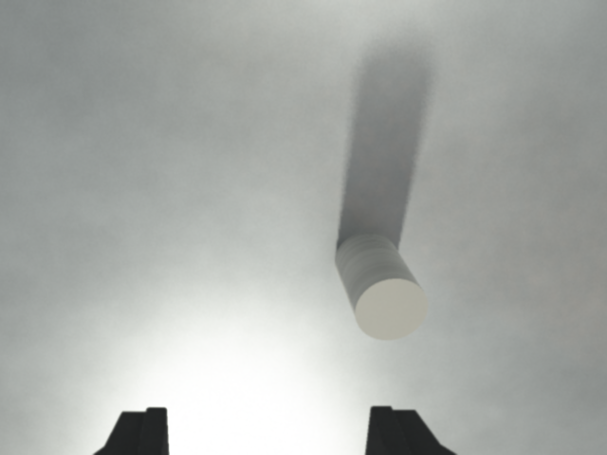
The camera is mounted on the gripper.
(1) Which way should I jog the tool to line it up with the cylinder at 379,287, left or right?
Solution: right
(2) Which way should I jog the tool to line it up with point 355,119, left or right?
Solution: right
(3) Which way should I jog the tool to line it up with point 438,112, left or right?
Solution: right
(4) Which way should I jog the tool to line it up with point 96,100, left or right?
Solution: left
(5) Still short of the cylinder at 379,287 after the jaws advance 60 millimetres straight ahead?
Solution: yep
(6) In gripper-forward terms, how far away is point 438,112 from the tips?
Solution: approximately 0.142 metres
